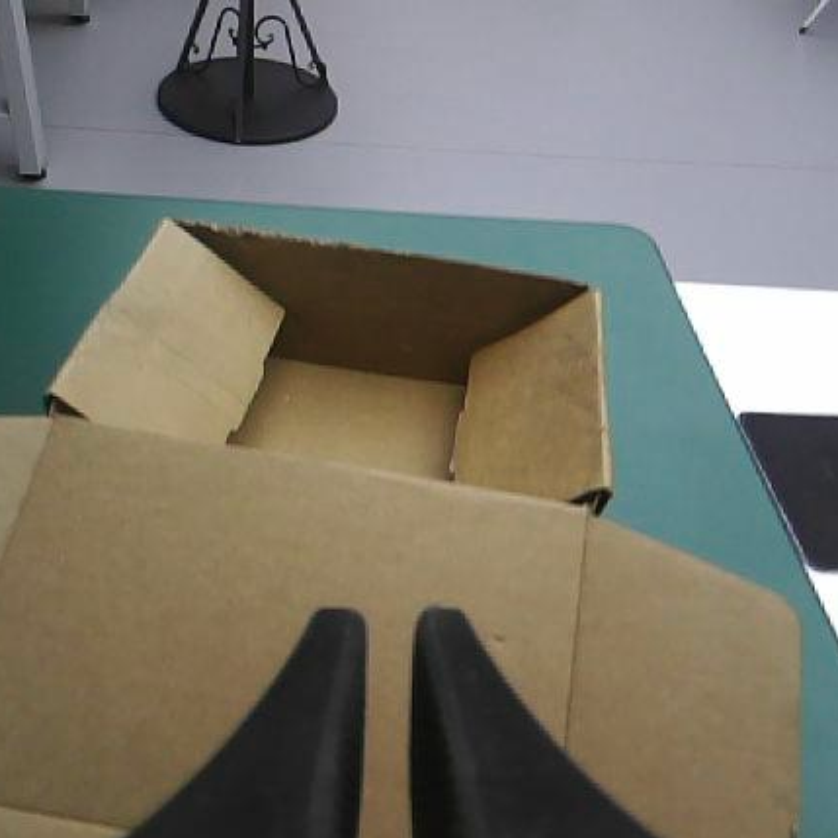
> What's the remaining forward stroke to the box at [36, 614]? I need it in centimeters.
Roughly 28.6 centimetres ahead of the tips.
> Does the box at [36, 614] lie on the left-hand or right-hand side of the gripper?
Confirmed: left.
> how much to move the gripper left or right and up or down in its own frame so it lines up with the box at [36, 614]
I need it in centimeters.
It's 16.1 centimetres left and 16.9 centimetres down in the gripper's frame.
